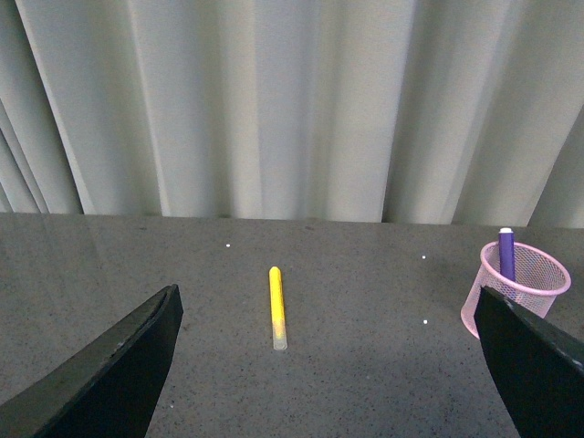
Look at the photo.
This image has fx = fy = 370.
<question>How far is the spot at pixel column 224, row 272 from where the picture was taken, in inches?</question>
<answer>20.5 inches</answer>
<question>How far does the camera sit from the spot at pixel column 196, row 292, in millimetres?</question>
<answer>483 millimetres</answer>
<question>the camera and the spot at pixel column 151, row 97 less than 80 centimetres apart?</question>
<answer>yes</answer>
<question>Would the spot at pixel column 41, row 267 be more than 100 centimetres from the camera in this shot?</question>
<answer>no</answer>
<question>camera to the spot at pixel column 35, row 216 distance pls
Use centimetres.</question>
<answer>63.3 centimetres</answer>
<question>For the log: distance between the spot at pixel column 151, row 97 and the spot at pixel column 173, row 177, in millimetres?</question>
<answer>131 millimetres</answer>
